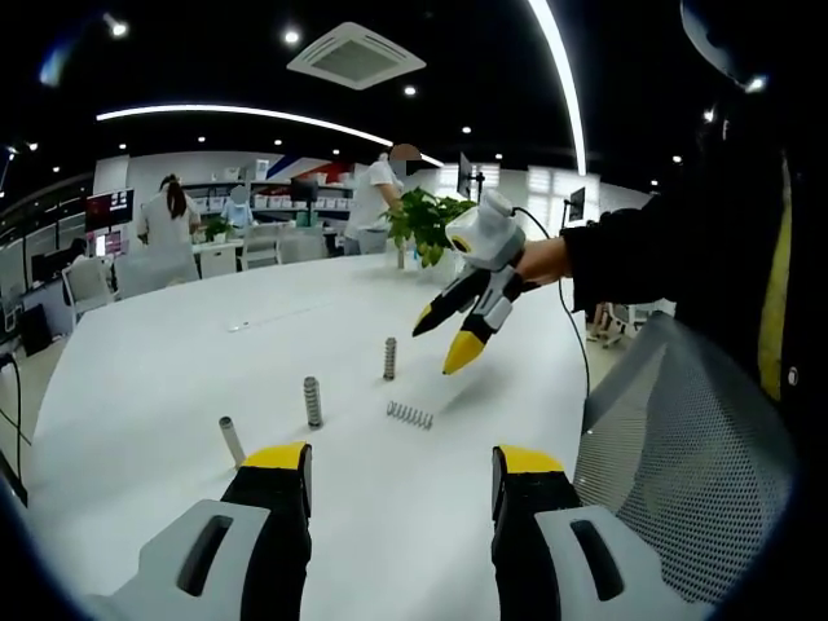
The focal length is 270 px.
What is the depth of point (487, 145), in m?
4.152
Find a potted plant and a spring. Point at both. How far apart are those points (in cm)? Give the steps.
Potted plant: pixel (423, 216), depth ≈ 84.6 cm
Spring: pixel (415, 417), depth ≈ 28.8 cm
Gap in the image plane ≈ 45.1 cm
Depth gap = 84.6 - 28.8 = 55.8 cm
Distance = √(gap in the image plane² + depth gap²) = √(45.1² + 55.8²) = 71.7 cm
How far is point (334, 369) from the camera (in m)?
0.371
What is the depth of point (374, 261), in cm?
131.9
